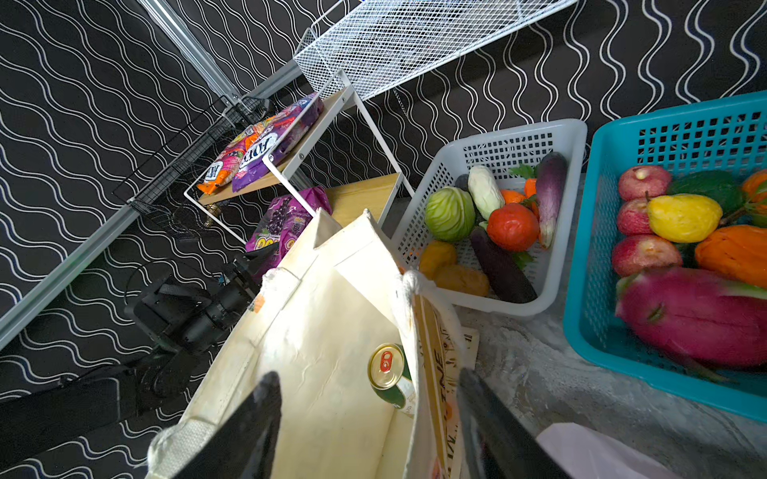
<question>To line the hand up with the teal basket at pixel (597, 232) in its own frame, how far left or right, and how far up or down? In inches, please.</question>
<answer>right 11.4 inches and down 2.5 inches</answer>
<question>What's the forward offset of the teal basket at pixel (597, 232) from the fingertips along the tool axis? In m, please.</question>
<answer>0.234 metres</answer>
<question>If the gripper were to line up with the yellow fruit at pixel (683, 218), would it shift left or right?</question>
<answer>right</answer>
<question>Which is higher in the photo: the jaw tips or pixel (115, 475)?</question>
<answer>the jaw tips</answer>
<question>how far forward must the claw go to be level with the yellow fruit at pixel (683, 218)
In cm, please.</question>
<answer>20.4 centimetres</answer>
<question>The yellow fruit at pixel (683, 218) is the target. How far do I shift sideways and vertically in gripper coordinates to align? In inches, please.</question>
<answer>right 13.7 inches and down 1.3 inches</answer>
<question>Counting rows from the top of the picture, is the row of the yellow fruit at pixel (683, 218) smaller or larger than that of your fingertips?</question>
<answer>smaller</answer>
